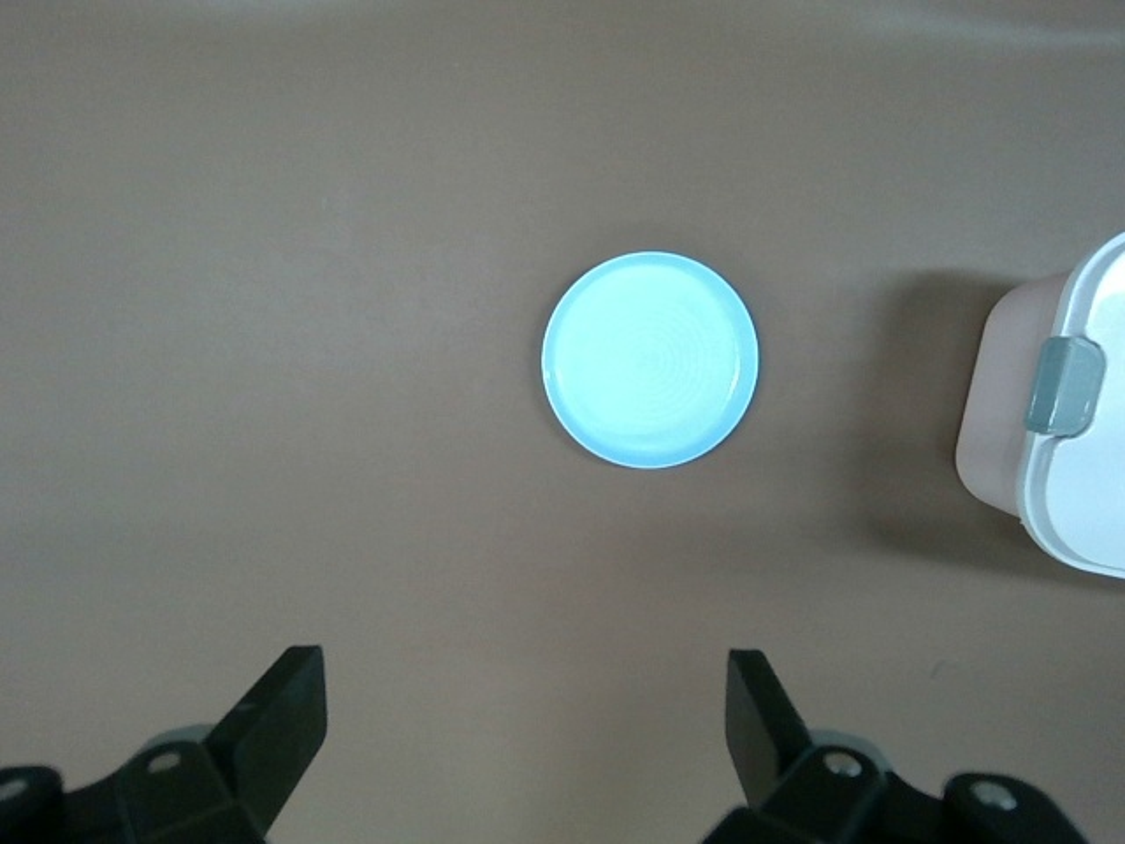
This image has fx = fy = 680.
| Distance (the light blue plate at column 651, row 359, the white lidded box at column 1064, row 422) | 30.3 centimetres. |
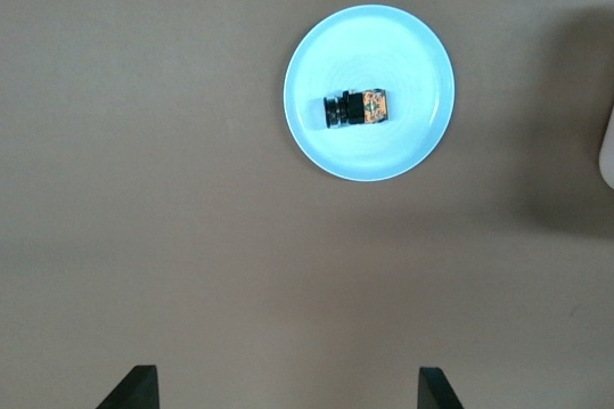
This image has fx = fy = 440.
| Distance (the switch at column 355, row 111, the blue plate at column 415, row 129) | 7.7 centimetres. |
